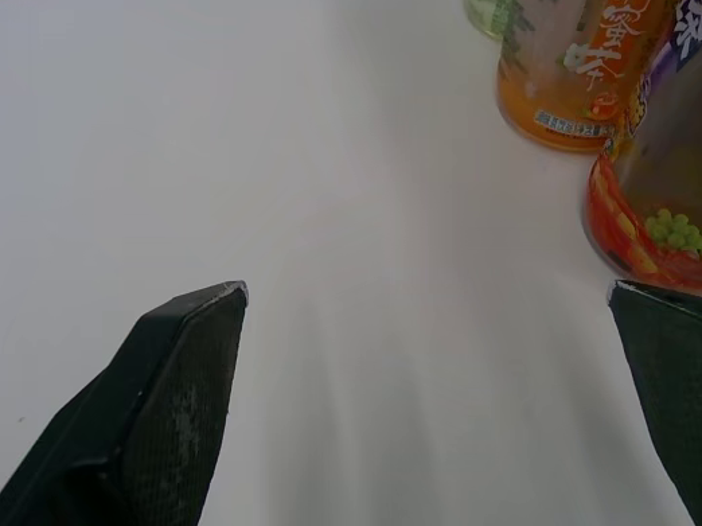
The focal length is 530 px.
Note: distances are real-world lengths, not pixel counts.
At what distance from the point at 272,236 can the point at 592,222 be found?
11.8 centimetres

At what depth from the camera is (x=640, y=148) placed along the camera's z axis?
0.150 meters

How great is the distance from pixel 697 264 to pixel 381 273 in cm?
10.1

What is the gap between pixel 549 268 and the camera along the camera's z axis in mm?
191

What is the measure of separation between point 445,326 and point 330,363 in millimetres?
41

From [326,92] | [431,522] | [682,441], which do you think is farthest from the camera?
[326,92]

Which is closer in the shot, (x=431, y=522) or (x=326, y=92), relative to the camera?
(x=431, y=522)

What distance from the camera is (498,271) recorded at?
0.191 m

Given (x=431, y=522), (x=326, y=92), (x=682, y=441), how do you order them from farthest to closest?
(x=326, y=92) > (x=431, y=522) > (x=682, y=441)

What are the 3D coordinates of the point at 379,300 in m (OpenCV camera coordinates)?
(0.010, 0.013, 0.187)

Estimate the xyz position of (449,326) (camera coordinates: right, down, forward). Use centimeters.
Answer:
(3.4, 2.2, 18.1)

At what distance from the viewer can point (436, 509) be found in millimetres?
154

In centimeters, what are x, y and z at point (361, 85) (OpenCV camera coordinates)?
(0.5, -8.2, 24.2)

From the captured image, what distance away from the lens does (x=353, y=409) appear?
16.9 cm

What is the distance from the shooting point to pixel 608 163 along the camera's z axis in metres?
0.171

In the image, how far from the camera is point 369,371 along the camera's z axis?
175 mm

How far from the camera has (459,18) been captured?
264 mm

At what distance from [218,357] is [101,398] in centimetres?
2.5

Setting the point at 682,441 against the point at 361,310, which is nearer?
the point at 682,441

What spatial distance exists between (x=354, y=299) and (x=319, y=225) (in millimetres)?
34

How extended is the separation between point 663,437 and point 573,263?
0.118 meters

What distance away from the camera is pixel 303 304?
0.615ft

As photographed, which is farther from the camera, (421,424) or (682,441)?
(421,424)
